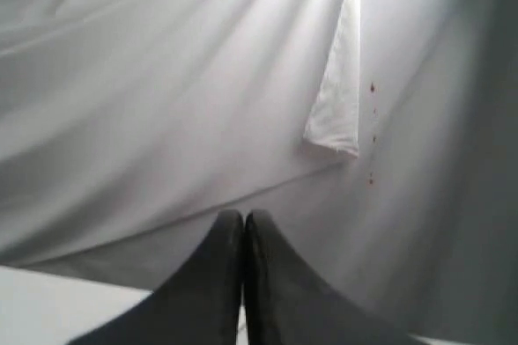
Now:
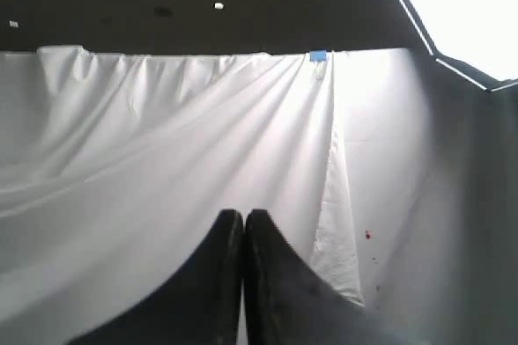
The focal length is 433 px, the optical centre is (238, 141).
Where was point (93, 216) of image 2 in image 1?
[94, 58]
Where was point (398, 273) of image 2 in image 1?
[398, 124]
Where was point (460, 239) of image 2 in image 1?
[466, 93]
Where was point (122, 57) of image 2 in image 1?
out of view
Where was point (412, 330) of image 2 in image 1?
[403, 176]
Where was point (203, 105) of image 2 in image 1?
out of view
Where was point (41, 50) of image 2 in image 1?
out of view
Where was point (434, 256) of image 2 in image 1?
[437, 109]
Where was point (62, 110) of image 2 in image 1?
out of view
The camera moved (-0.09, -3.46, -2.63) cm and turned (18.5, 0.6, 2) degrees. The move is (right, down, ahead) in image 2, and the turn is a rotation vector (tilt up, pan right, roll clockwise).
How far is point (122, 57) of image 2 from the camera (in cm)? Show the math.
Match in image 1: out of view, so can't triangulate
Estimated depth: about 134.1 cm
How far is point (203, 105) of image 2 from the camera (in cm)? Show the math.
Match in image 1: out of view, so can't triangulate
Estimated depth: about 127.2 cm
